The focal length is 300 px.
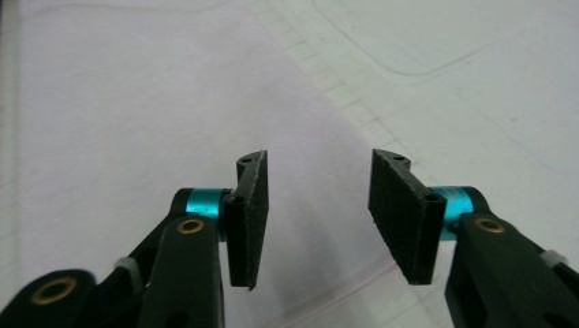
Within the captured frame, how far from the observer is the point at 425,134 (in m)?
0.18

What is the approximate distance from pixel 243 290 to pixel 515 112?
0.19 meters

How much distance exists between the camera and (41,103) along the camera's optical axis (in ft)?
0.74

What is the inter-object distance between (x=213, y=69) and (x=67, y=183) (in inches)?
5.00

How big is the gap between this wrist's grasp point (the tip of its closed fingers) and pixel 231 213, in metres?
0.05

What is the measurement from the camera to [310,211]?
0.530 ft

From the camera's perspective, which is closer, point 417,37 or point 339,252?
point 339,252

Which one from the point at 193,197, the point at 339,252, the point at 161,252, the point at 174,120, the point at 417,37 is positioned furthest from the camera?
the point at 417,37

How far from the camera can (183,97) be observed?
21.7cm

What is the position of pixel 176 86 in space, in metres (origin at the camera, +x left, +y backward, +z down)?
(0.085, -0.224, -0.058)

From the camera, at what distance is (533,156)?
0.17 metres

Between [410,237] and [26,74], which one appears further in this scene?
[26,74]

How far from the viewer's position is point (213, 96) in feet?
0.71

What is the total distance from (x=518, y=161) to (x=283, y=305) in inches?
5.98

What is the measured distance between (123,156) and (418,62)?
0.709ft

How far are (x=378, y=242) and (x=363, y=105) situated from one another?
0.09 meters

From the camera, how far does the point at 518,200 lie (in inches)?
6.12

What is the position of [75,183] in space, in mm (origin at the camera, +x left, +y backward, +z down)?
(133, -184, 13)

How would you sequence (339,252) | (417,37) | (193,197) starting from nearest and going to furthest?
(193,197) < (339,252) < (417,37)

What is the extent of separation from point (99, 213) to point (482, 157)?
22.4 centimetres

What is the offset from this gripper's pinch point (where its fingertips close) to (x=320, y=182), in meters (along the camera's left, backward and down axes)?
(-0.009, -0.058, 0.004)

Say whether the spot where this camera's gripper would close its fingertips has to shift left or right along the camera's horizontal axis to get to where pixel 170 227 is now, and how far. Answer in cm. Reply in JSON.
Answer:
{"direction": "left", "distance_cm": 3.6}

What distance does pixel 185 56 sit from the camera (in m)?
0.24

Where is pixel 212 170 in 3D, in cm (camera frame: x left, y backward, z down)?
(4.7, -18.1, 0.4)

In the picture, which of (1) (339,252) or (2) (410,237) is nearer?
(2) (410,237)

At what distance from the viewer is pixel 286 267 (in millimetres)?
146

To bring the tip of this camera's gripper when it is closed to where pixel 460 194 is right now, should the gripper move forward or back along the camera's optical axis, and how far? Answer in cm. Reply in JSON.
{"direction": "back", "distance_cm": 3.3}
